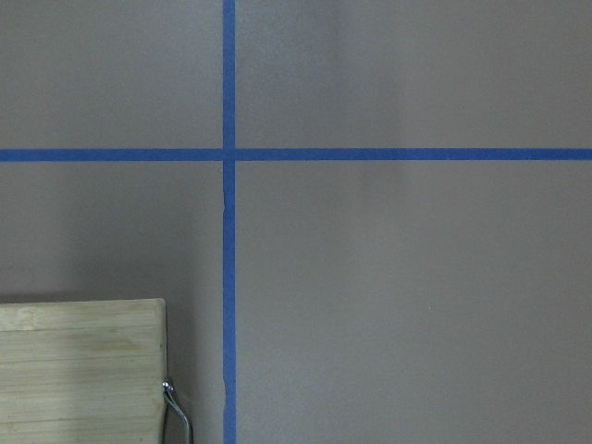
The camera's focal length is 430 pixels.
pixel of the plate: Plate not found.
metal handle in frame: Yes.
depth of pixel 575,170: 37.2 cm.
